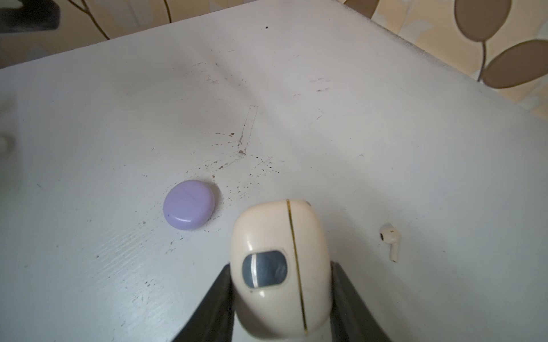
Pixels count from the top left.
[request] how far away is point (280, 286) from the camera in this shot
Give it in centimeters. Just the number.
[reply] 7.7
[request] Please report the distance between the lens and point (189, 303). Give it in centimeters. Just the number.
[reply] 16.9
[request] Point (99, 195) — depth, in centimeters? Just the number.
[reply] 21.1
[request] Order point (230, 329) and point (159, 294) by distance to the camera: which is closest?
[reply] point (230, 329)
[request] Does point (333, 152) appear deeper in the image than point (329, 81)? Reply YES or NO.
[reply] NO
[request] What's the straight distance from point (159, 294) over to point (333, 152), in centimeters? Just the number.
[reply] 23.7
